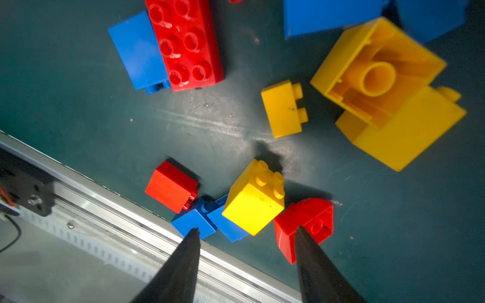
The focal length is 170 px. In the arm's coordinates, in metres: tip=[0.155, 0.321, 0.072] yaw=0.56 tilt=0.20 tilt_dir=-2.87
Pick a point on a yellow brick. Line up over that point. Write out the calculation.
Yellow brick: pixel (255, 203)
Going straight down, the gripper lands at: (249, 197)
Gap right in the picture ~ 0.004 m
Gap up in the picture ~ -0.005 m
Picture right, in the arm's axes = (cos(yaw), sin(yaw)) = (cos(0.56), sin(0.56)) = (0.847, 0.531)
Picture up, in the arm's axes = (-sin(yaw), cos(yaw)) = (-0.531, 0.847)
Move = gap right * picture right + gap up * picture up = 0.004 * (0.847, 0.531) + (-0.005) * (-0.531, 0.847) = (0.006, -0.002) m
New position = tip + move = (0.155, 0.321) + (0.006, -0.002) = (0.161, 0.319) m
Length of the move = sqrt(0.006**2 + (-0.002)**2) = 0.006 m
Lined up before moving (within 0.02 m)? 0.006 < 0.02, so yes
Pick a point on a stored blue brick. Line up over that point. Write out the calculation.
Stored blue brick: pixel (192, 218)
Going straight down, the gripper lands at: (249, 197)
Gap right in the picture ~ -0.057 m
Gap up in the picture ~ -0.046 m
Picture right, in the arm's axes = (cos(yaw), sin(yaw)) = (cos(0.56), sin(0.56)) = (0.847, 0.531)
Picture up, in the arm's axes = (-sin(yaw), cos(yaw)) = (-0.531, 0.847)
Move = gap right * picture right + gap up * picture up = -0.057 * (0.847, 0.531) + (-0.046) * (-0.531, 0.847) = (-0.024, -0.069) m
New position = tip + move = (0.155, 0.321) + (-0.024, -0.069) = (0.131, 0.252) m
Length of the move = sqrt((-0.024)**2 + (-0.069)**2) = 0.073 m
Lined up before moving (within 0.02 m)? 0.073 >= 0.02, so no
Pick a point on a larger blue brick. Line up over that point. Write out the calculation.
Larger blue brick: pixel (132, 34)
Going straight down, the gripper lands at: (249, 197)
Gap right in the picture ~ -0.080 m
Gap up in the picture ~ 0.100 m
Picture right, in the arm's axes = (cos(yaw), sin(yaw)) = (cos(0.56), sin(0.56)) = (0.847, 0.531)
Picture up, in the arm's axes = (-sin(yaw), cos(yaw)) = (-0.531, 0.847)
Move = gap right * picture right + gap up * picture up = -0.080 * (0.847, 0.531) + 0.100 * (-0.531, 0.847) = (-0.121, 0.042) m
New position = tip + move = (0.155, 0.321) + (-0.121, 0.042) = (0.034, 0.363) m
Length of the move = sqrt((-0.121)**2 + 0.042**2) = 0.128 m
Lined up before moving (within 0.02 m)? 0.128 >= 0.02, so no
